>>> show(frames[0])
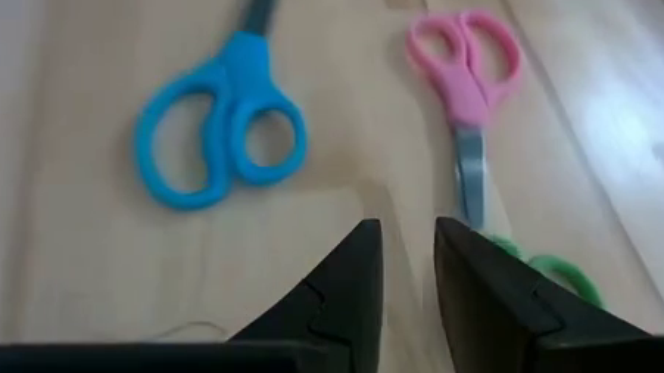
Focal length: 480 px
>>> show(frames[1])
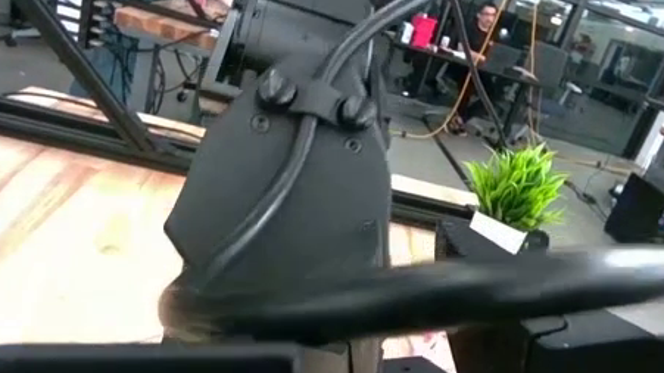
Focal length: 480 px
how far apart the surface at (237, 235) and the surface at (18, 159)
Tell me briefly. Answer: It's about 539mm.
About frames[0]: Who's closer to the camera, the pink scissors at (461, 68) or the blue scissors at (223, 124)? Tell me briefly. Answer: The blue scissors is nearer.
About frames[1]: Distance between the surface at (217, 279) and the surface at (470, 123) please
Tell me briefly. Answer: Around 4876mm.
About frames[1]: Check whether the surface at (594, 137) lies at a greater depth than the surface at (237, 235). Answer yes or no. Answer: yes
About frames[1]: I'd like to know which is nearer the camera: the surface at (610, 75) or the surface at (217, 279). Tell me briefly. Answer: The surface at (217, 279) is closer.
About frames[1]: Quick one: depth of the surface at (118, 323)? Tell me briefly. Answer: About 385mm.
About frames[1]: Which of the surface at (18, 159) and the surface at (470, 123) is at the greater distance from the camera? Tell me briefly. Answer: The surface at (470, 123), I'd say.
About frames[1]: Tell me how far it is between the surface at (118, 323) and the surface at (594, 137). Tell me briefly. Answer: 5411mm or so.
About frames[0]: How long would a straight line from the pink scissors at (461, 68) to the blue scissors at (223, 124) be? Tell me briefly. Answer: Estimated: 110mm.
